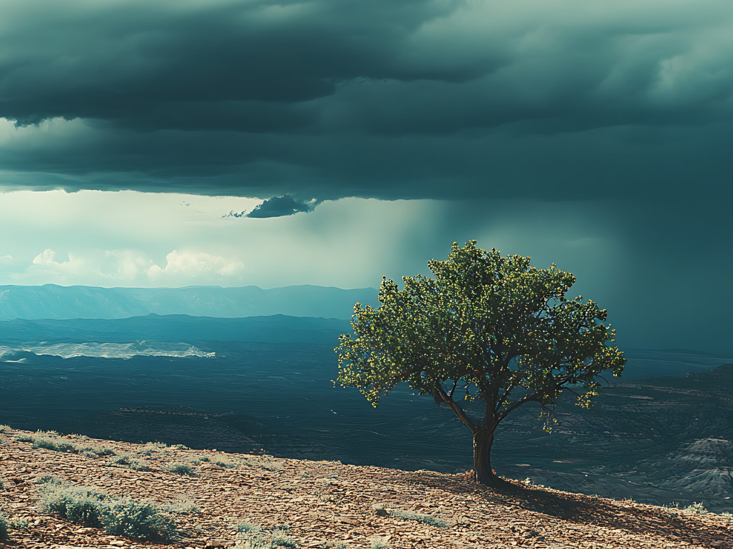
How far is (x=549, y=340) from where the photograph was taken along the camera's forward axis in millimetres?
28080

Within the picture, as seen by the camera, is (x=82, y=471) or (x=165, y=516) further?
(x=82, y=471)

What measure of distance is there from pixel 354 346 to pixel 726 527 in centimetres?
1759

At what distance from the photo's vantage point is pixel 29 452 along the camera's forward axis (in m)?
22.2

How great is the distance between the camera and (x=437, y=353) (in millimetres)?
28469

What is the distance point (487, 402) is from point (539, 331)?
4278mm

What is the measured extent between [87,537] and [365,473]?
1587 cm

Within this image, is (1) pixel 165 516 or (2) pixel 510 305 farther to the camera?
(2) pixel 510 305

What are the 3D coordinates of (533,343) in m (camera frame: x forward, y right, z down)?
(28.02, 7.65, 3.22)

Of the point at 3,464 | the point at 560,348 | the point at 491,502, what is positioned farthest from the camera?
the point at 560,348

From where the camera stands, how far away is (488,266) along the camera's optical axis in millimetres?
30179

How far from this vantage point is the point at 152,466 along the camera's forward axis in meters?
22.5

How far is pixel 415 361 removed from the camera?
29.2 metres

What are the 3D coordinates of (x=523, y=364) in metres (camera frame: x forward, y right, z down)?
(28.23, 7.24, 4.24)

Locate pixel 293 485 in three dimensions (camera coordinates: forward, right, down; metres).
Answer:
(21.64, -2.65, 7.73)

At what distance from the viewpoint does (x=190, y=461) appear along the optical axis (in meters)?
25.4

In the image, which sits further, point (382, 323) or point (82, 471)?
point (382, 323)

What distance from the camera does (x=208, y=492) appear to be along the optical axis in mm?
18959

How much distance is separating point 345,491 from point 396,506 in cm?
233

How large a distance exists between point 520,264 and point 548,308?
98.1 inches

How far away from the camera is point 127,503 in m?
13.8

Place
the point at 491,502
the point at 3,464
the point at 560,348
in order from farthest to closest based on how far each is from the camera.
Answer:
the point at 560,348, the point at 491,502, the point at 3,464

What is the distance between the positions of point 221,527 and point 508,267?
19.5m
